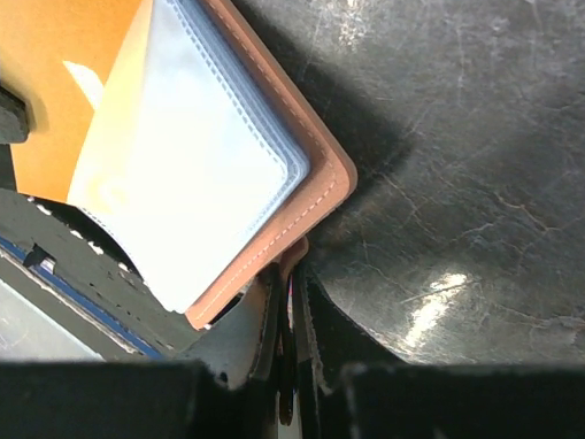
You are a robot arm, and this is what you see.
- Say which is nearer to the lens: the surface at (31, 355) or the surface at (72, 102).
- Going with the surface at (72, 102).
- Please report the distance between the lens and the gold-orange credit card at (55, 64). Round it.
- The gold-orange credit card at (55, 64) sits about 12 cm away.
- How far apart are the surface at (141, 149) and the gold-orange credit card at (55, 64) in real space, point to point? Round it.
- About 3 cm.
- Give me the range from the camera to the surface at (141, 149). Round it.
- Around 13 cm.
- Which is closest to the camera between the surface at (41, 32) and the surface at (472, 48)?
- The surface at (472, 48) is closer to the camera.
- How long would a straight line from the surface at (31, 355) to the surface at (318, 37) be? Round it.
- Estimated: 41 cm.
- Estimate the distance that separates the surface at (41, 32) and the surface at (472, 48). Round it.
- Roughly 10 cm in a straight line.
